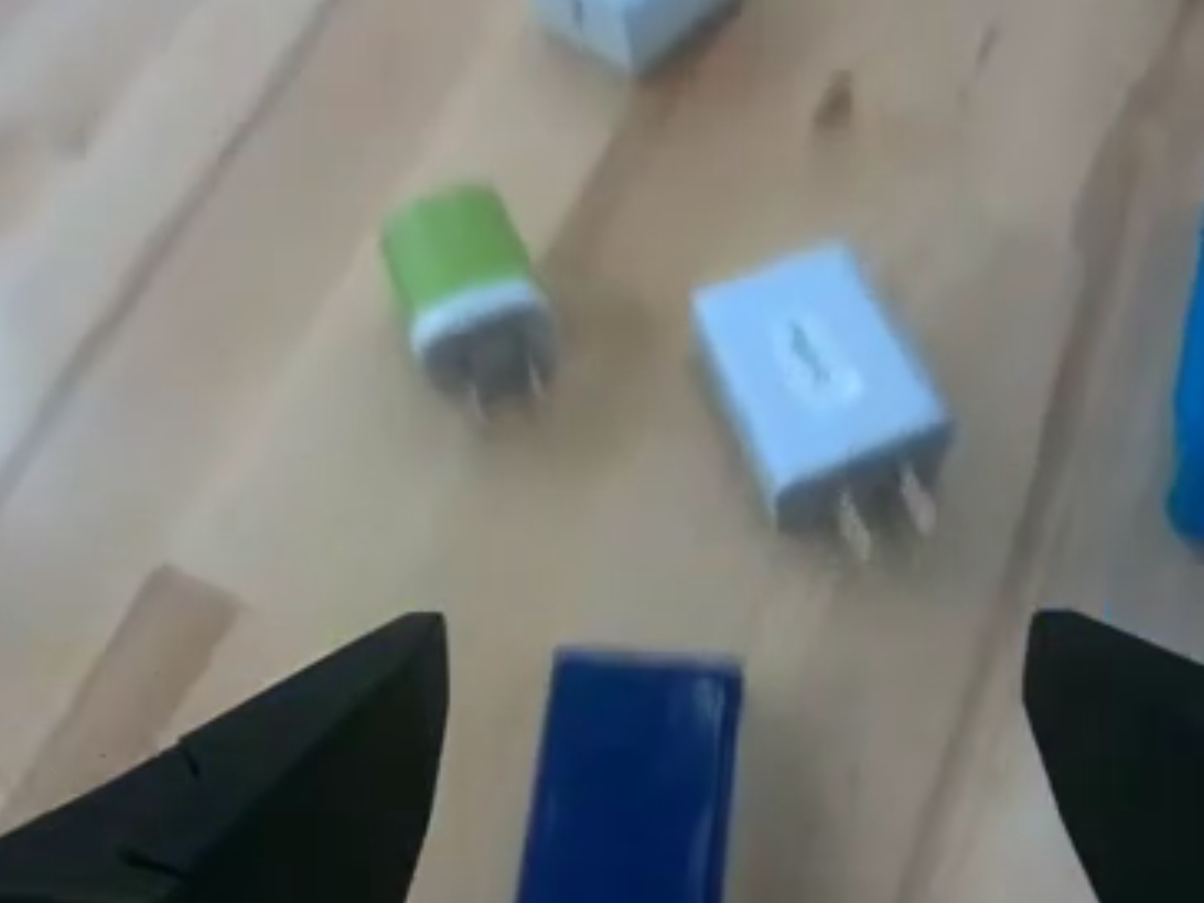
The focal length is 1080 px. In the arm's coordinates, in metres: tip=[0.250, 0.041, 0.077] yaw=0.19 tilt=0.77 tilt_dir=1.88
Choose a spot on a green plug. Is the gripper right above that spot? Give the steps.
Green plug: at (461, 279)
Spot straight below the gripper: (761, 774)
Offset right in the image ≈ -0.055 m
Offset up in the image ≈ 0.091 m
Image right, in the arm's axes = (cos(yaw), sin(yaw)) = (cos(0.19), sin(0.19)) = (0.982, 0.189)
Image up, in the arm's axes = (-sin(yaw), cos(yaw)) = (-0.189, 0.982)
Move = offset right * image right + offset up * image up = -0.055 * (0.982, 0.189) + 0.091 * (-0.189, 0.982) = (-0.071, 0.079) m
Goal = tip + move = (0.250, 0.041) + (-0.071, 0.079) = (0.179, 0.120) m
Distance to move = sqrt((-0.071)^2 + 0.079^2) = 0.106 m
Lined up (within 0.02 m)? 0.106 >= 0.02, so no
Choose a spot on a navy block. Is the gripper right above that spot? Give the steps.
Navy block: at (626, 838)
Spot straight below the gripper: (761, 774)
Offset right in the image ≈ -0.023 m
Offset up in the image ≈ -0.013 m
Image right, in the arm's axes = (cos(yaw), sin(yaw)) = (cos(0.19), sin(0.19)) = (0.982, 0.189)
Image up, in the arm's axes = (-sin(yaw), cos(yaw)) = (-0.189, 0.982)
Move = offset right * image right + offset up * image up = -0.023 * (0.982, 0.189) + (-0.013) * (-0.189, 0.982) = (-0.020, -0.017) m
Goal = tip + move = (0.250, 0.041) + (-0.020, -0.017) = (0.230, 0.024) m
Distance to move = sqrt((-0.020)^2 + (-0.017)^2) = 0.026 m
Lined up (within 0.02 m)? 0.026 >= 0.02, so no
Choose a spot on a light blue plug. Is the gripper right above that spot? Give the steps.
Light blue plug: at (825, 391)
Spot straight below the gripper: (761, 774)
Offset right in the image ≈ 0.015 m
Offset up in the image ≈ 0.064 m
Image right, in the arm's axes = (cos(yaw), sin(yaw)) = (cos(0.19), sin(0.19)) = (0.982, 0.189)
Image up, in the arm's axes = (-sin(yaw), cos(yaw)) = (-0.189, 0.982)
Move = offset right * image right + offset up * image up = 0.015 * (0.982, 0.189) + 0.064 * (-0.189, 0.982) = (0.003, 0.066) m
Goal = tip + move = (0.250, 0.041) + (0.003, 0.066) = (0.253, 0.107) m
Distance to move = sqrt(0.003^2 + 0.066^2) = 0.066 m
Lined up (within 0.02 m)? 0.066 >= 0.02, so no
